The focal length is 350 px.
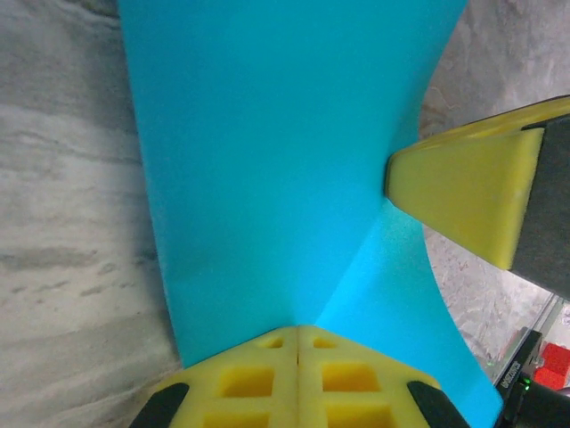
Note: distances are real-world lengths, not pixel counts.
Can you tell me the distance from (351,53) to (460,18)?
0.071 metres

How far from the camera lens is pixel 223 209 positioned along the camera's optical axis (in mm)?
68

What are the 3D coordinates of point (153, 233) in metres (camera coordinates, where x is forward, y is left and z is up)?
(0.062, 0.024, -0.003)

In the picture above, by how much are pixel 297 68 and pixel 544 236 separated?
0.229ft

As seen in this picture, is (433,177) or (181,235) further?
(433,177)

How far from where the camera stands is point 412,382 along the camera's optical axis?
63mm

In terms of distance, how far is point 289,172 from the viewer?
7.8 cm

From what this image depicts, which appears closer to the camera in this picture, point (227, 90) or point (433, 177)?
point (227, 90)

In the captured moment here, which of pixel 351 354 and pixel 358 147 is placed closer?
pixel 351 354

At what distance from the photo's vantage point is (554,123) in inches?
3.03

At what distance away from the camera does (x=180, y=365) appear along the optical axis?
0.233 feet

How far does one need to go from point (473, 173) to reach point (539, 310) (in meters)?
0.414

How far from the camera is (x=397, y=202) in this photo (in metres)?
0.107

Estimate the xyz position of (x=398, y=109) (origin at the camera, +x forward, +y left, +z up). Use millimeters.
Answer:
(104, -33, 32)

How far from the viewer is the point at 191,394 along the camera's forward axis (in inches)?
2.39

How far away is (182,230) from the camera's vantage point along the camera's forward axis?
0.207ft

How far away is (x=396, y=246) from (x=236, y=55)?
84 millimetres

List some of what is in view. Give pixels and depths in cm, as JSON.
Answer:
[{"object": "paper", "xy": [266, 152], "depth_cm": 7.2}]
